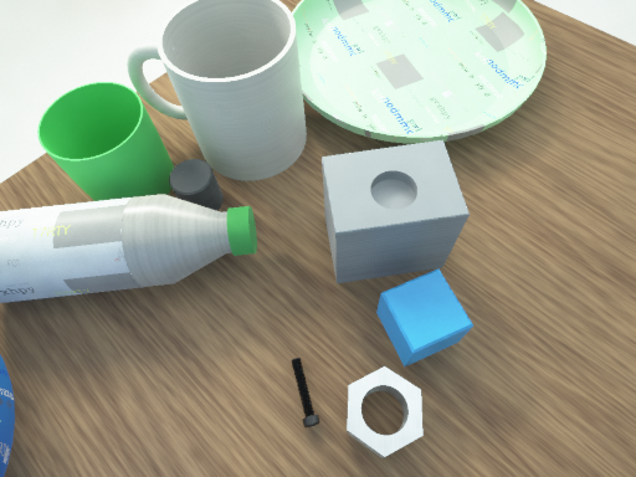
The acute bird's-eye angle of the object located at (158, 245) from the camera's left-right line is 6 degrees.
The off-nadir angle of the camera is 28 degrees.
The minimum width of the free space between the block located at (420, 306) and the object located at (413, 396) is 1 centimetre.
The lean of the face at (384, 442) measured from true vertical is 90 degrees.
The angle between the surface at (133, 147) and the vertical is 0 degrees.
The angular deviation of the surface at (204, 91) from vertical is 0 degrees.
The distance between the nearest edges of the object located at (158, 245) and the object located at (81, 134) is 1 centimetre.
